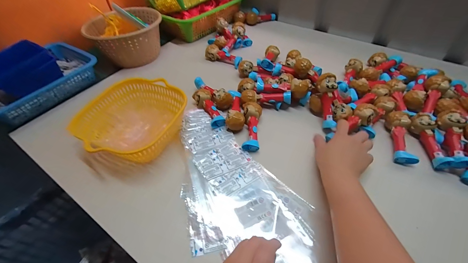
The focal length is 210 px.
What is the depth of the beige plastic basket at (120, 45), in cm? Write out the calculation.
Edges: (81, 33), (159, 33)
True size ≈ 25.5 cm
Size in pixels = 159 − 81 = 78 px
Depth = focal length × true size / size in pixels = 210 × 25.5 / 78 = 68.7 cm
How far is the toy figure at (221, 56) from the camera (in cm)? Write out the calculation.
Edges: (205, 49), (238, 65)
True size ≈ 11.8 cm
Size in pixels = √((238 − 205)² + (65 − 49)²) = 37 px
Depth = focal length × true size / size in pixels = 210 × 11.8 / 37 = 67.0 cm
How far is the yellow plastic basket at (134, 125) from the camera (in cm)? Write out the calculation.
Edges: (67, 124), (181, 124)
True size ≈ 24.9 cm
Size in pixels = 181 − 67 = 114 px
Depth = focal length × true size / size in pixels = 210 × 24.9 / 114 = 45.9 cm
